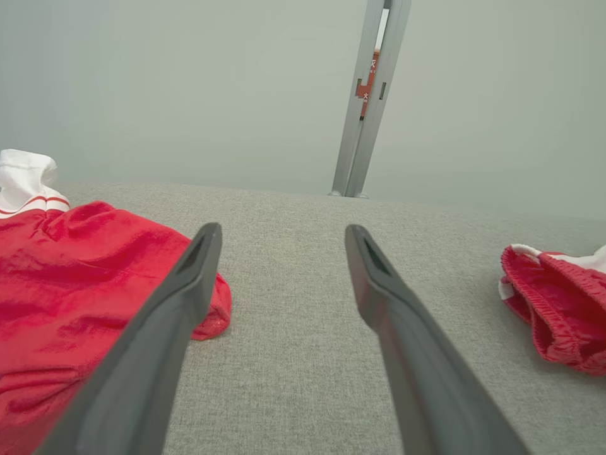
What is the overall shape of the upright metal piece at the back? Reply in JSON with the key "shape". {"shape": "long and narrow"}
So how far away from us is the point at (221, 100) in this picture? 0.636m
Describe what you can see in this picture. Two dark gripper fingers reach over a grey fabric-like surface with red and white cloth items on the left and right, and an upright metal post stands in front of a pale wall or panel at the back.
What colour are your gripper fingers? Dark grey
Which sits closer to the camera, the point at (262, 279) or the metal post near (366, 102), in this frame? the point at (262, 279)
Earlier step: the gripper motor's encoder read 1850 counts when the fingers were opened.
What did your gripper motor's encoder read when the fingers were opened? 1850 counts
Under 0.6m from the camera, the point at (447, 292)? yes
